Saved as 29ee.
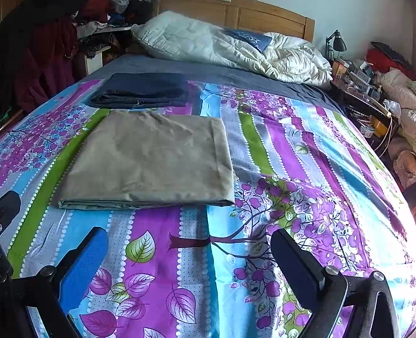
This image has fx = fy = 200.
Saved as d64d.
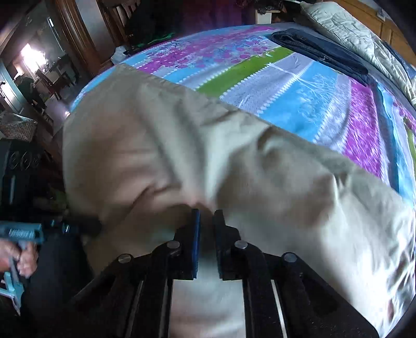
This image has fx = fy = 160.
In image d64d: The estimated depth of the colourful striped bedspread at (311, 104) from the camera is 7.6 inches.
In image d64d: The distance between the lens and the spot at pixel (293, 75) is 9.3 inches.
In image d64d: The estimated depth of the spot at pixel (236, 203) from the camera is 5.0 inches.
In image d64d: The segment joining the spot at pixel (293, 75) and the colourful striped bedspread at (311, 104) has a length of 3.8 inches.
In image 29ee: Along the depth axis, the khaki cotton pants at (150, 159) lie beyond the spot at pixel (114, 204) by 2.9 inches.
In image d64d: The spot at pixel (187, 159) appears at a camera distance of 5.9 inches.
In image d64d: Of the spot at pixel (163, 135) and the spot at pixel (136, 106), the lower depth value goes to the spot at pixel (163, 135).
